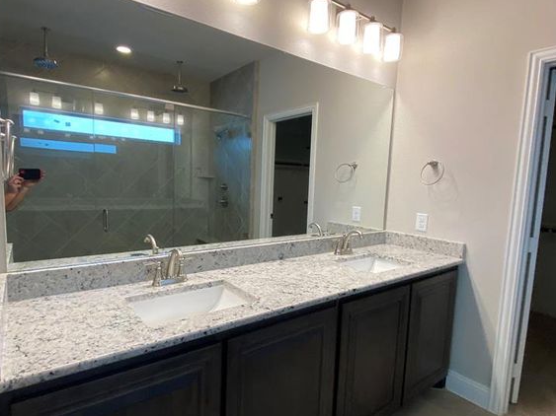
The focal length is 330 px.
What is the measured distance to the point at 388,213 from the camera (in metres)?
2.50

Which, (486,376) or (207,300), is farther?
(486,376)

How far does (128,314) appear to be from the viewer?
41.6 inches

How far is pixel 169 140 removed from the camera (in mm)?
1575

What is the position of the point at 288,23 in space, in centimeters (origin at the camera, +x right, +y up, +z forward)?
(5, 100, 182)

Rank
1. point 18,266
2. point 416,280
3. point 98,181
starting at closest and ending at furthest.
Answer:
point 18,266 → point 98,181 → point 416,280

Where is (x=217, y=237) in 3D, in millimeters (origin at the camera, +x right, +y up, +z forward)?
(-317, -152, 1707)

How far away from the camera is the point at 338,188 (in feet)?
7.50

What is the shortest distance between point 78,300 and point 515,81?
2.38m

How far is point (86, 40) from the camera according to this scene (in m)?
1.27

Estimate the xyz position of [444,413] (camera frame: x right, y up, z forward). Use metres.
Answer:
(0.97, -1.20, 1.98)

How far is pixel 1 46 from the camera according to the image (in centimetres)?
108

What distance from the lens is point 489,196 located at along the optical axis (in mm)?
2014

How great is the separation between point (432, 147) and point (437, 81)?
0.42 metres

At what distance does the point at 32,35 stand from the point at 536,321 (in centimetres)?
440

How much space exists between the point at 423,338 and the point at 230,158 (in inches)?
57.8

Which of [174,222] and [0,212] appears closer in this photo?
[0,212]

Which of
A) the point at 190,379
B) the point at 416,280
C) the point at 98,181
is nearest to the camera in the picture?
the point at 190,379

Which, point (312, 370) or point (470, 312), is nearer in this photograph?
point (312, 370)

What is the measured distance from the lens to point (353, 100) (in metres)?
2.26

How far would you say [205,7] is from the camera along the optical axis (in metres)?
1.50

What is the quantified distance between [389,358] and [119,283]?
52.8 inches

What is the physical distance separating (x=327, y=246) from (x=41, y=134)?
5.30 feet
